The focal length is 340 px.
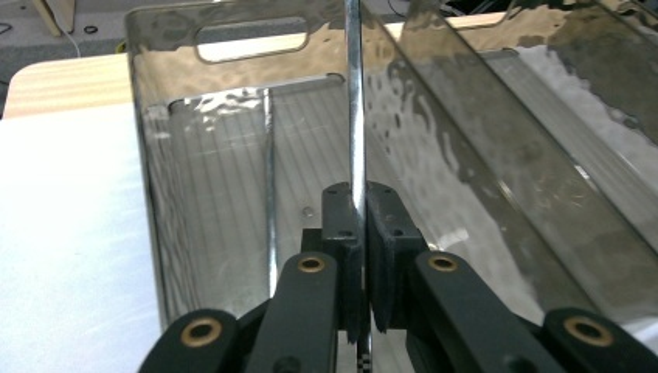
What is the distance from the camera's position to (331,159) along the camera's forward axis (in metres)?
0.248

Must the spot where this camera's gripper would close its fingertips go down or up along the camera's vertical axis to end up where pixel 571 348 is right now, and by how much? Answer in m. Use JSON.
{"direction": "down", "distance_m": 0.018}

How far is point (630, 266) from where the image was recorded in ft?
0.504

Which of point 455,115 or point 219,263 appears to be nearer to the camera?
point 219,263

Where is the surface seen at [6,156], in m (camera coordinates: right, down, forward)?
(-0.214, -0.020, 0.222)

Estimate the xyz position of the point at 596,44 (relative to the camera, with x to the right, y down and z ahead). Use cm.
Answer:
(22.6, -12.0, 28.2)

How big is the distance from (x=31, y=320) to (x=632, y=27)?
0.438 meters

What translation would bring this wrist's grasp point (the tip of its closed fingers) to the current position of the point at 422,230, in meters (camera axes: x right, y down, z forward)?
(0.053, 0.022, 0.109)

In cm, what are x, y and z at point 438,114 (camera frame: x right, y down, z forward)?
(6.1, -4.0, 18.7)

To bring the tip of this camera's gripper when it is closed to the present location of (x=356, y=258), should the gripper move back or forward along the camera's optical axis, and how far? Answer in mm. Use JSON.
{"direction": "back", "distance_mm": 34}

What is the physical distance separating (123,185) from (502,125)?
24.5 cm

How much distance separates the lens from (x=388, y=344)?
7.14 inches

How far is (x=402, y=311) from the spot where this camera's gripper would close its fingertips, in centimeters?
4.1

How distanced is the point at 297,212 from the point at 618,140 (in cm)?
27.7

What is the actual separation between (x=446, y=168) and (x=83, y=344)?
0.693 feet

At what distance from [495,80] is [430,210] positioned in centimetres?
8.9

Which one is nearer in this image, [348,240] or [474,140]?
[348,240]

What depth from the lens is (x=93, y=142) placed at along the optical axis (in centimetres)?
23.6

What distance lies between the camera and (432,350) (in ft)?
0.219

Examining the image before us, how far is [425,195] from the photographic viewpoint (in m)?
0.218

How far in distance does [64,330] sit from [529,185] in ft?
0.867

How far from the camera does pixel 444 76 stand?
24.9cm

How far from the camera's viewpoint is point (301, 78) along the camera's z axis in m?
0.292

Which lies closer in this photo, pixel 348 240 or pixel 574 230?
pixel 348 240

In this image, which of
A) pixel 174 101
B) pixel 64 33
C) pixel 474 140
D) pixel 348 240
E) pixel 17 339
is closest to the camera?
pixel 348 240

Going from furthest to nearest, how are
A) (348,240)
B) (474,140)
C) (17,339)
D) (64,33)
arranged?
1. (64,33)
2. (474,140)
3. (17,339)
4. (348,240)

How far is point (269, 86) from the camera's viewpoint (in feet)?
0.930
